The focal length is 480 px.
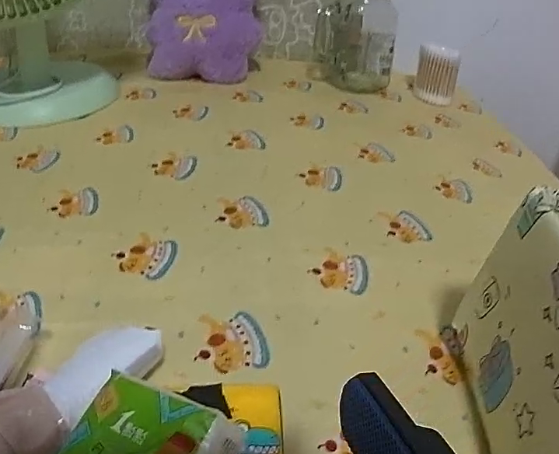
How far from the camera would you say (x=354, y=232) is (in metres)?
0.32

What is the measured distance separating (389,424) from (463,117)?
529 mm

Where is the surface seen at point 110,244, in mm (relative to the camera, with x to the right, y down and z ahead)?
(-103, 11, 279)

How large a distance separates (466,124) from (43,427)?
531mm

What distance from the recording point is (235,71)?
1.770ft

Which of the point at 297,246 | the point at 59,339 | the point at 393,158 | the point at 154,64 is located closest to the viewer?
the point at 59,339

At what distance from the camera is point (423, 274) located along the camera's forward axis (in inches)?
11.51

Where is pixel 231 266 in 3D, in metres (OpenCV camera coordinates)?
(-0.028, 0.023, 0.277)

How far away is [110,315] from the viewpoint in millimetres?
232

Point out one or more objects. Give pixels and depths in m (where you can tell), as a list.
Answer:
- green tissue pack [154,440]: 0.124 m
- purple plush [200,1]: 0.497 m
- glass jar [356,36]

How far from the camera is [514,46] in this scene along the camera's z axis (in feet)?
2.17

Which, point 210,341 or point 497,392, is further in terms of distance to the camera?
point 210,341

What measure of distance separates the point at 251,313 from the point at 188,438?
0.13 metres

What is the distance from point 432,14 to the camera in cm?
63.0

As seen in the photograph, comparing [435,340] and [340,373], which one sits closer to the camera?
[340,373]

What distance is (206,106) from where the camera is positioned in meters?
0.48

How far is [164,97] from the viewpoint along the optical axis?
1.609ft

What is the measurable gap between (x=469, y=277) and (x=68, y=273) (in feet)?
0.82
